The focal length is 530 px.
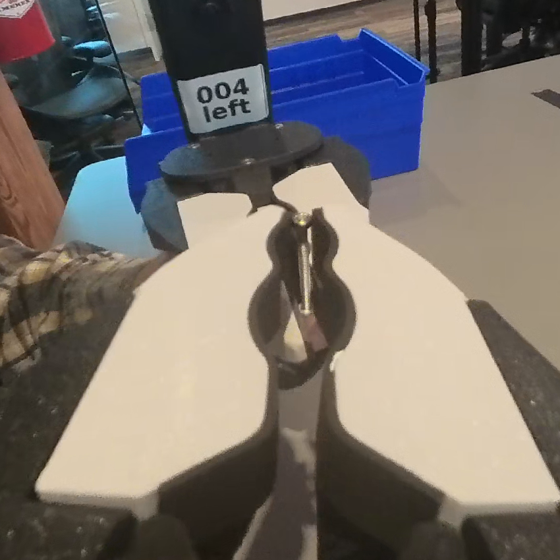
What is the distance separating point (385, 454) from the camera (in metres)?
0.069

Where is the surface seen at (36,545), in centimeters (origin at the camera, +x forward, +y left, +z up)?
(6.1, 2.6, -2.9)

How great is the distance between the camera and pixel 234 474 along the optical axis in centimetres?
7.0

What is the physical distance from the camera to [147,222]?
0.199 metres

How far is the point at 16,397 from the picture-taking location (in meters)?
0.078

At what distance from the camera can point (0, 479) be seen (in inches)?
2.66

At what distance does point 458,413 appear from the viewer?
0.243ft

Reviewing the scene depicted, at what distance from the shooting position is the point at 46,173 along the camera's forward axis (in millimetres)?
871

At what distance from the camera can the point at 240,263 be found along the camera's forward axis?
104 mm

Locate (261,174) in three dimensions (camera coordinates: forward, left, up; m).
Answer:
(0.216, 0.007, 0.045)

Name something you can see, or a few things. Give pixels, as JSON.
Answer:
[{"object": "screw", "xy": [306, 268]}, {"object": "small shiny nut", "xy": [302, 219]}]
